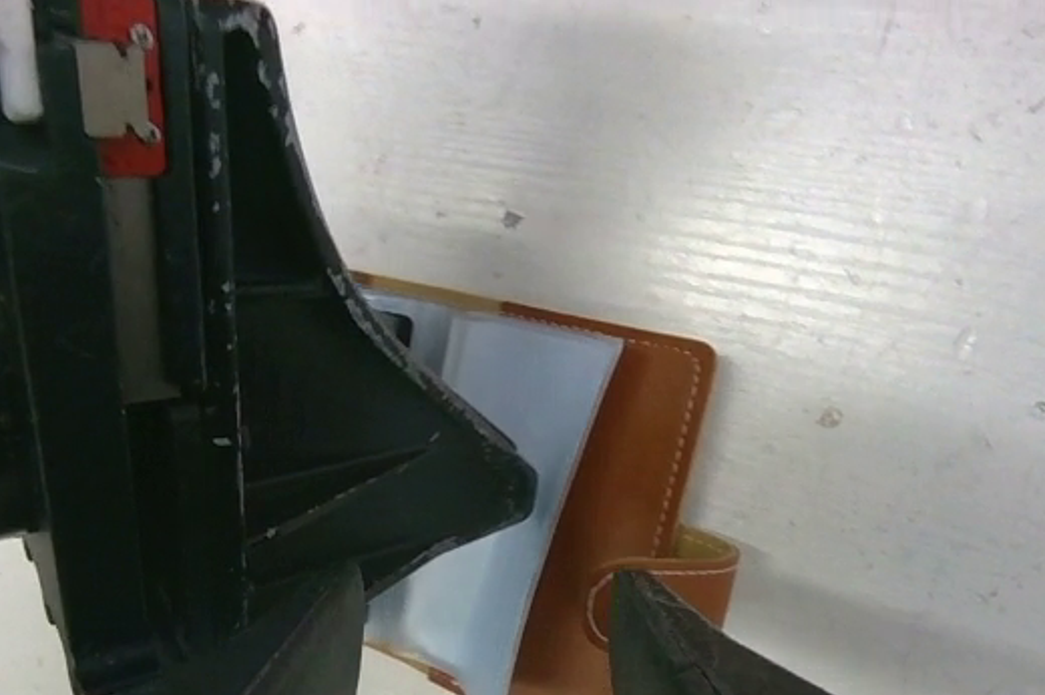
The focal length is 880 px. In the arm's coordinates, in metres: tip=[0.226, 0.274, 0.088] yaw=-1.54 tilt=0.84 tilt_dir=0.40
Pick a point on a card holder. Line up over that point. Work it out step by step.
Card holder: at (621, 531)
Going straight down, the gripper lands at: (596, 520)
Error right in the image ≈ 0.006 m
Error up in the image ≈ -0.002 m
Image right, in the arm's axes = (cos(yaw), sin(yaw)) = (cos(-1.54), sin(-1.54)) = (0.031, -1.000)
Image up, in the arm's axes = (-sin(yaw), cos(yaw)) = (1.000, 0.031)
Move = error right × image right + error up × image up = 0.006 × (0.031, -1.000) + (-0.002) × (1.000, 0.031) = (-0.002, -0.006) m
Goal = tip + move = (0.226, 0.274) + (-0.002, -0.006) = (0.224, 0.268) m
Distance to move = √((-0.002)² + (-0.006)²) = 0.006 m
Lined up already (within 0.02 m)? 0.006 < 0.02, so yes
